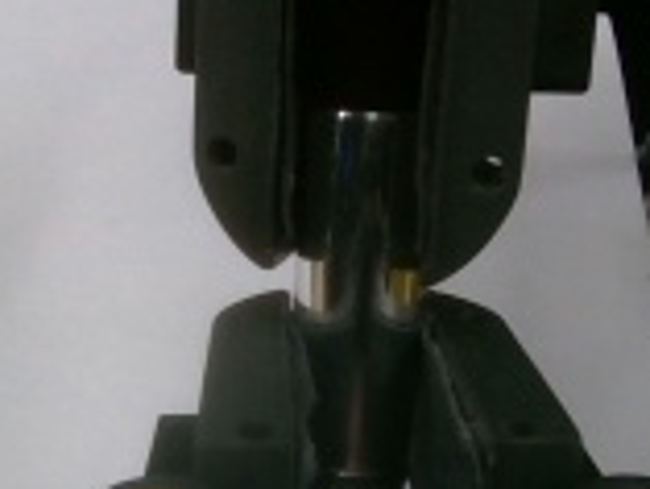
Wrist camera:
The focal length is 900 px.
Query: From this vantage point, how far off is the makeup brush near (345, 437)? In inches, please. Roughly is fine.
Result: 3
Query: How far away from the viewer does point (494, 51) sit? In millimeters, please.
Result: 79
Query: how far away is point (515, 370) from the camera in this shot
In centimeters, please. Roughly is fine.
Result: 9
